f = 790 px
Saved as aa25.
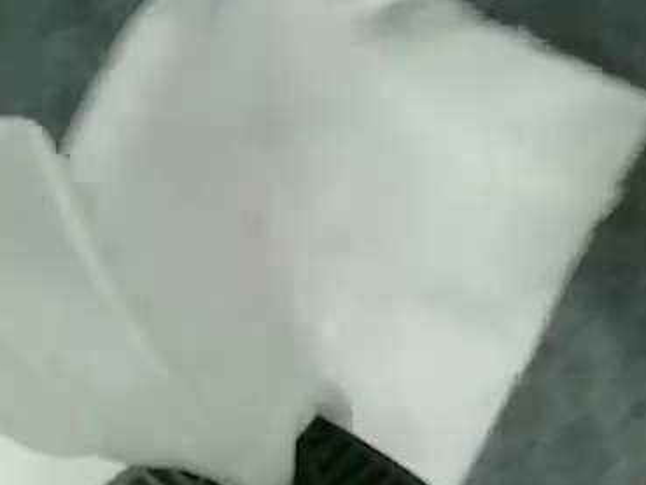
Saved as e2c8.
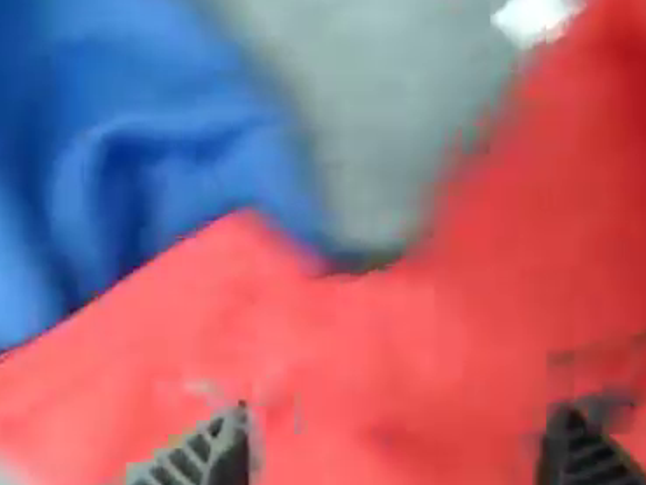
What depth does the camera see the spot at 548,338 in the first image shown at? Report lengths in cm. Depth: 19.2cm.
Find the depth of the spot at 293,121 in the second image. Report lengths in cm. The camera is 24.5cm from the spot at 293,121 in the second image.
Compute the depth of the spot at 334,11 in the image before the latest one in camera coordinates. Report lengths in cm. I'd estimate 16.5cm.
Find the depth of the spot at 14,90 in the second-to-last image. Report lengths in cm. 18.6cm, roughly.
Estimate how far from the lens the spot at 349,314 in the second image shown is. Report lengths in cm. About 24.5cm from the camera.
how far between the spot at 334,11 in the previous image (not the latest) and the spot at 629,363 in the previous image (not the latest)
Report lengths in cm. 10.9cm or so.
